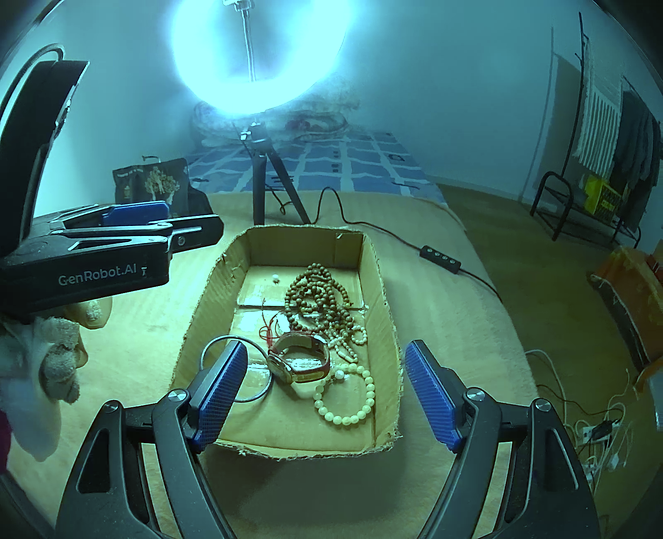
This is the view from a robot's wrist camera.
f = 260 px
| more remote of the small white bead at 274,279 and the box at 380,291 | the small white bead |
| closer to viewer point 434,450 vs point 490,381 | point 434,450 |
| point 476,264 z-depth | 0.391 meters |
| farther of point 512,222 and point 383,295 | point 512,222 |
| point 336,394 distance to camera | 0.220 meters |
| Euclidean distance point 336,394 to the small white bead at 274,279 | 0.172 meters |
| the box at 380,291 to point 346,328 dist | 0.059 meters |
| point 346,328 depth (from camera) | 0.278 meters |
